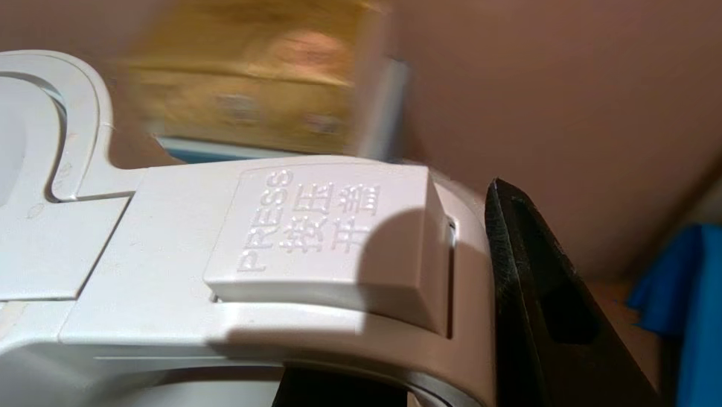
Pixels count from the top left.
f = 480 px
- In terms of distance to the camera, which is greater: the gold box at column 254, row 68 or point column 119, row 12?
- Point column 119, row 12
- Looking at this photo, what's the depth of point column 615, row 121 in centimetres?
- Approx. 46.2 cm
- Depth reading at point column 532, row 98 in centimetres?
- Approx. 44.2 cm
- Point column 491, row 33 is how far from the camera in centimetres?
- Approx. 39.0 cm
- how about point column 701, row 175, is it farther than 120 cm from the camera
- No
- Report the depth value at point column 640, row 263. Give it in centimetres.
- Approx. 69.6 cm
